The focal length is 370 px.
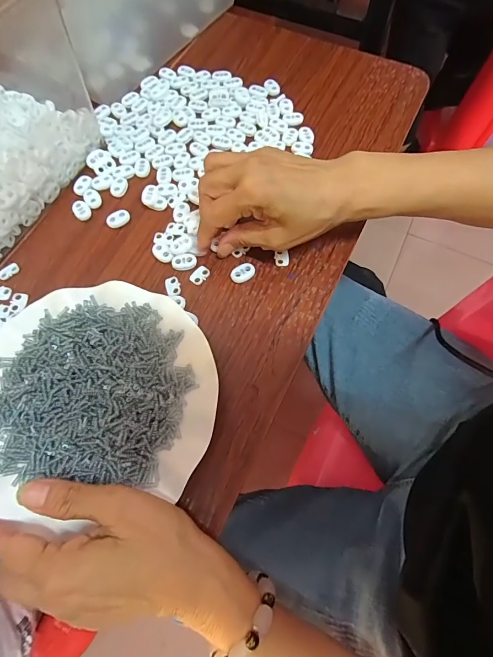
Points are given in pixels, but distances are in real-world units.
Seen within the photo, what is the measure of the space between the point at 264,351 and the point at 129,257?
6.25 inches

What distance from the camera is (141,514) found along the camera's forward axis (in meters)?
0.216

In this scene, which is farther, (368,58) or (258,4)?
(258,4)

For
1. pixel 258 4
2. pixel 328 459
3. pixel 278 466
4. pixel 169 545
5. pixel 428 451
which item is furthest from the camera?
pixel 278 466

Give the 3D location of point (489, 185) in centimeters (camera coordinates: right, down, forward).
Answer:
(19.5, -11.4, 28.9)

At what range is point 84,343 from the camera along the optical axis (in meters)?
0.296

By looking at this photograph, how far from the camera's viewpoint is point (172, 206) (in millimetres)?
365

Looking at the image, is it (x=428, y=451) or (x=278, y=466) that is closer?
(x=428, y=451)

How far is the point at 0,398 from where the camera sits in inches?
11.05

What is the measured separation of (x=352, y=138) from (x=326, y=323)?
212 mm

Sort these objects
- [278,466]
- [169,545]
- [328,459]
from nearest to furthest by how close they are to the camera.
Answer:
1. [169,545]
2. [328,459]
3. [278,466]

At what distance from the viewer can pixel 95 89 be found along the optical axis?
0.413m

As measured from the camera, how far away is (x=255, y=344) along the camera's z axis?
1.021ft

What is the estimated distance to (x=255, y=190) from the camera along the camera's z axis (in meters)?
0.269

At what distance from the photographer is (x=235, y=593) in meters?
0.214

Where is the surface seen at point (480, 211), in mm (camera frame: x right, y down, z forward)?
(193, -97, 300)

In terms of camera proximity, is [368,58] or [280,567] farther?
[368,58]

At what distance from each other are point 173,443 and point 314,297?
16.8cm

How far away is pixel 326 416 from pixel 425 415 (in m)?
0.141

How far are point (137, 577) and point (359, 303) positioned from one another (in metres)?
0.369

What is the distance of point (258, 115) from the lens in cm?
39.6

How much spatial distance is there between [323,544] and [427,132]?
996 millimetres

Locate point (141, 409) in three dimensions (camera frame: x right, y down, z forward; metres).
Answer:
(-0.079, 0.061, 0.280)
